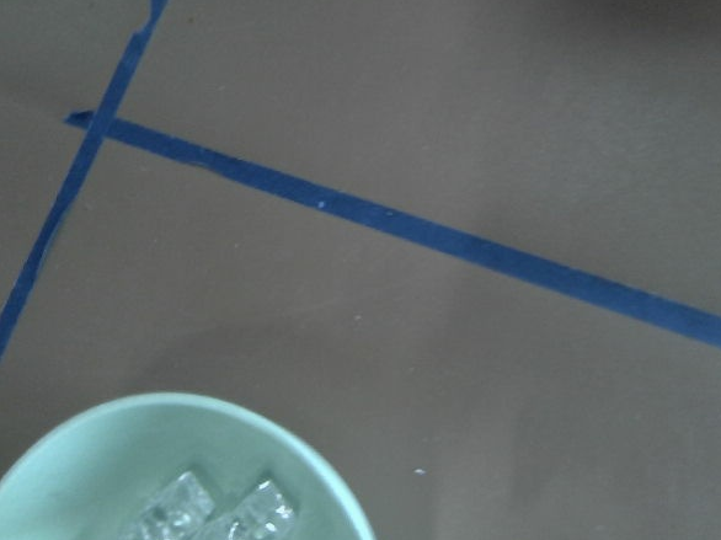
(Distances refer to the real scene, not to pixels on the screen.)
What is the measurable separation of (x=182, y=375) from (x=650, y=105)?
0.672ft

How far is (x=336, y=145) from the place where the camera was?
231 millimetres

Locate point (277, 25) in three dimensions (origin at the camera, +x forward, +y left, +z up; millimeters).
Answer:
(249, 36, 106)

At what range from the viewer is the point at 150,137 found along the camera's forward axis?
252 mm

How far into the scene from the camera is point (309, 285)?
22.2cm

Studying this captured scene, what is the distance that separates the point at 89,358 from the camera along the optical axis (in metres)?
0.24

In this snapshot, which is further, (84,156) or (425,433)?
(84,156)

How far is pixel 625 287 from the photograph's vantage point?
7.72 inches

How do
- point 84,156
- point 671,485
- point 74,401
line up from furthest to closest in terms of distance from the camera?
point 84,156 → point 74,401 → point 671,485

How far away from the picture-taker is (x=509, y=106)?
0.22 m

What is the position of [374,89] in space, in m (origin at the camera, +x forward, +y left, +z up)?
(0.232, -0.006, 0.073)

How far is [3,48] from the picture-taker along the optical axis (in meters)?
0.28

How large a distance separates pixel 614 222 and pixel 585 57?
0.07 metres

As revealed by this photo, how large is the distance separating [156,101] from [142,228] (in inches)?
2.30

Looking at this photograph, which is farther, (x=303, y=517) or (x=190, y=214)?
(x=190, y=214)

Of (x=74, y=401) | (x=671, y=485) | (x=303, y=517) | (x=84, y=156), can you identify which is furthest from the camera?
(x=84, y=156)

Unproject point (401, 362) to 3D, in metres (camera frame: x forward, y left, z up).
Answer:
(0.208, -0.015, -0.034)

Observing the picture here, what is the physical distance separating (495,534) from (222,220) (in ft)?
0.52

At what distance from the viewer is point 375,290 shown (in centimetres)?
21.6

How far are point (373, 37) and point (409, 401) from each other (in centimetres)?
14.8

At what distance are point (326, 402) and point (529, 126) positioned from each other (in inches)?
5.09

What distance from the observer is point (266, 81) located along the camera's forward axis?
0.24 meters

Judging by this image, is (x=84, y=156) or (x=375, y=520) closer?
(x=375, y=520)
